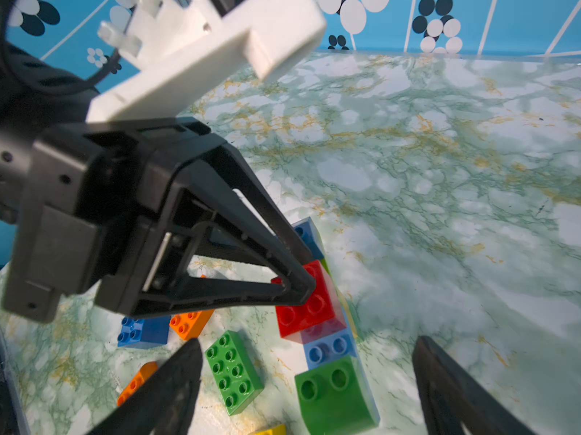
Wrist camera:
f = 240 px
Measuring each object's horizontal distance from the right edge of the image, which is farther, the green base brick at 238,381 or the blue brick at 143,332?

The blue brick

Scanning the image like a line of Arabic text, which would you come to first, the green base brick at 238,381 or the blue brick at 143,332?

The green base brick

